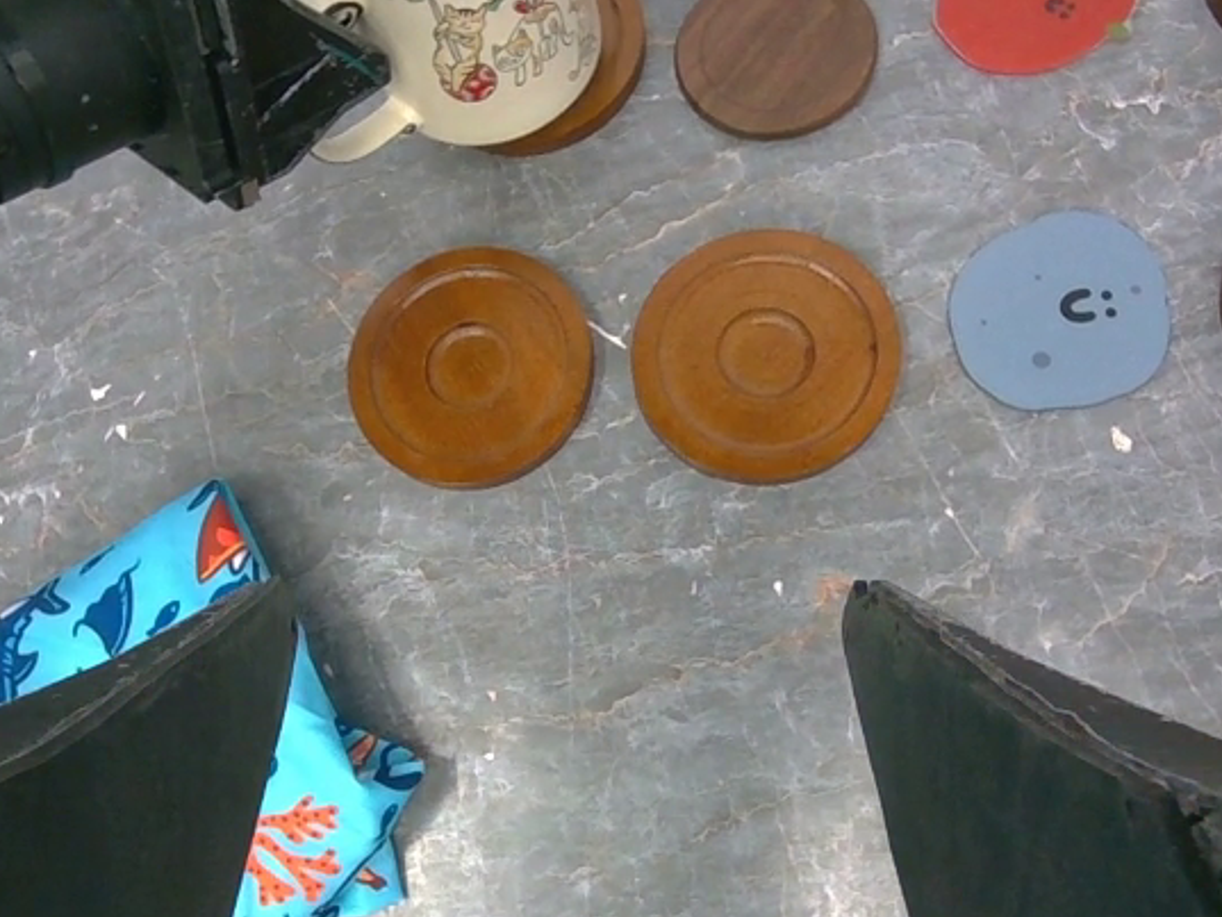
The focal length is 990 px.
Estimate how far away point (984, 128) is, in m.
0.42
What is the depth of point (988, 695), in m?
0.10
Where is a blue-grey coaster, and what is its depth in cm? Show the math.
Position in the image: (1059, 299)
Edges: (952, 330), (1167, 294)
Apparent span = sqrt((1167 - 952)^2 + (330 - 294)^2) = 218 px
Physical span: about 8.4 cm
Distance = focal length * physical span / apparent span = 990 * 8.4 / 218 = 38.1 cm
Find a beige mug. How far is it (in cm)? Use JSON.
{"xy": [476, 10], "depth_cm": 35.0}
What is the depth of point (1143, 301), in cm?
38.8
